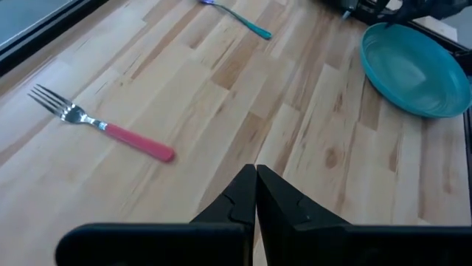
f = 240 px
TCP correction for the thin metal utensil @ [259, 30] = right: 33 millimeters; up: 89 millimeters
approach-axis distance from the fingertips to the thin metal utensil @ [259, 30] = 423 millimeters
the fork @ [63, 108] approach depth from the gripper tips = 214 millimeters
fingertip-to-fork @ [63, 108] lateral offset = left: 246 millimeters
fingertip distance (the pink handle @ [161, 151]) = 238 millimeters
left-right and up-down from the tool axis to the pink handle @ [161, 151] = left: 113 millimeters; down: 74 millimeters
